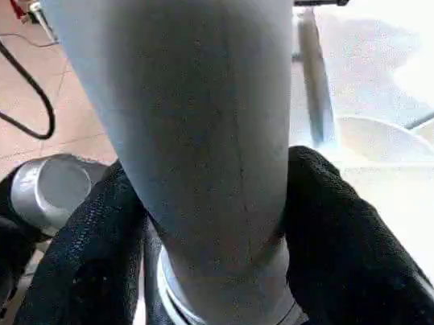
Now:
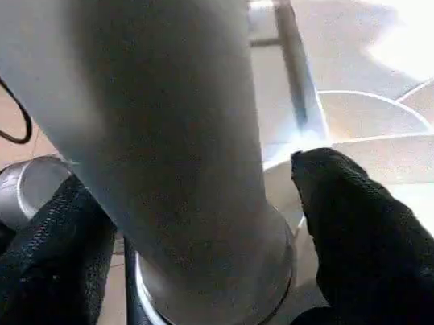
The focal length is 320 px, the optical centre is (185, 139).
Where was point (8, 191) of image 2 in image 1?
[26, 186]
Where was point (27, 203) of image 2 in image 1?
[44, 199]
